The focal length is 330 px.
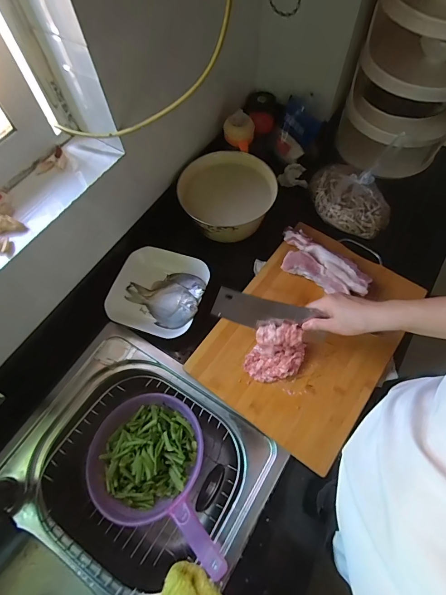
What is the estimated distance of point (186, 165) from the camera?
72.0cm

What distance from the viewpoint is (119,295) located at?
26.71 inches

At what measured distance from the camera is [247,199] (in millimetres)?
686

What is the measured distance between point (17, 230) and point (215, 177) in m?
0.400

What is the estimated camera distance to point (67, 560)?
0.521 metres

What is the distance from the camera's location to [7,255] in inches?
18.79

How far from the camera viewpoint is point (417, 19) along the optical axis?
555 mm

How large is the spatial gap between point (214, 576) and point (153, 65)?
2.568ft

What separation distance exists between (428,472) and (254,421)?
1.062 ft

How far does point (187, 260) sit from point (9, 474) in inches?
19.09

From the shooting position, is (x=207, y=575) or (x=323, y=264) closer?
(x=207, y=575)

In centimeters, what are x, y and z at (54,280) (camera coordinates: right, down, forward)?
(-34.8, -3.4, 68.5)

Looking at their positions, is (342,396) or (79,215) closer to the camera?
(342,396)

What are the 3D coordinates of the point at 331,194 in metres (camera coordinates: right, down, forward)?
(0.240, -0.229, 0.739)

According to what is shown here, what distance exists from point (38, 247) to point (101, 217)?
0.460 ft

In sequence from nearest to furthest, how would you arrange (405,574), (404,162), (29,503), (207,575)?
(405,574)
(207,575)
(29,503)
(404,162)

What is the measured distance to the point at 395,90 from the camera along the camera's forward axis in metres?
0.656

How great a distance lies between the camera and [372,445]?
1.300 ft

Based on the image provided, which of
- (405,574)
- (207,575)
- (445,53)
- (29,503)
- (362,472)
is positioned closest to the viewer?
(405,574)

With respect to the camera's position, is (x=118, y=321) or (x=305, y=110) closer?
(x=118, y=321)

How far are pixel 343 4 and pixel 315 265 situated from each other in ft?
1.338

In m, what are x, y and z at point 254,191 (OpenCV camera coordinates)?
(0.066, -0.223, 0.697)

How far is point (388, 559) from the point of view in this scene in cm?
28.1
